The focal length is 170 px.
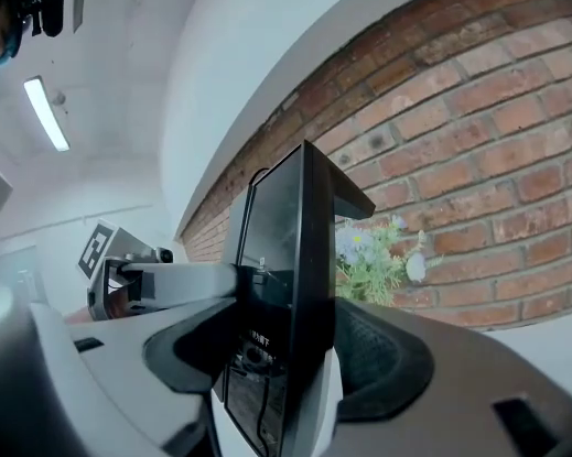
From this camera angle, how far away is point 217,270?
106mm

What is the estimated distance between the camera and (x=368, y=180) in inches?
13.31

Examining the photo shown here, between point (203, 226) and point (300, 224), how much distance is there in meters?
1.42

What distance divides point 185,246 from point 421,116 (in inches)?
107.49

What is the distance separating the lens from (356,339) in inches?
2.71

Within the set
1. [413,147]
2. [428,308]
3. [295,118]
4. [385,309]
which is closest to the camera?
[385,309]

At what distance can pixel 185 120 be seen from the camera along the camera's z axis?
2.448 feet

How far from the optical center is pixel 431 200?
256mm

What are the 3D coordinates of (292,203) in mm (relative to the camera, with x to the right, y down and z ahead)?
(4, -15, 95)

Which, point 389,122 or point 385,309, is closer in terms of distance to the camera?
point 385,309

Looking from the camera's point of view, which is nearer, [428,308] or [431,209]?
[431,209]

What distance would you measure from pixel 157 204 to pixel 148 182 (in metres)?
0.41

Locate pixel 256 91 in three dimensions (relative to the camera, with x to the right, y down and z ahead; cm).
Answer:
(-7.3, -33.7, 33.3)

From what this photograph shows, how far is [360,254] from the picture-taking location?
0.789 feet

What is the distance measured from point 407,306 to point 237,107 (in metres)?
0.68

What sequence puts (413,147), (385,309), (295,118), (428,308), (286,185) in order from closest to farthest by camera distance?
(385,309)
(286,185)
(413,147)
(428,308)
(295,118)

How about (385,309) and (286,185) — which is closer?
(385,309)

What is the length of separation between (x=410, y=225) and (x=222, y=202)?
90.3cm

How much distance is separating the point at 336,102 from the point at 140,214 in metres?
3.18

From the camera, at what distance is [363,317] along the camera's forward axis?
0.226ft

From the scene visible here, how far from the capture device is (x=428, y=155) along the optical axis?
9.41 inches

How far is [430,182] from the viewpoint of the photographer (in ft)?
0.82

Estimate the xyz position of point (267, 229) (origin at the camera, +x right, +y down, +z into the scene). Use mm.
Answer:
(-12, 1, 106)
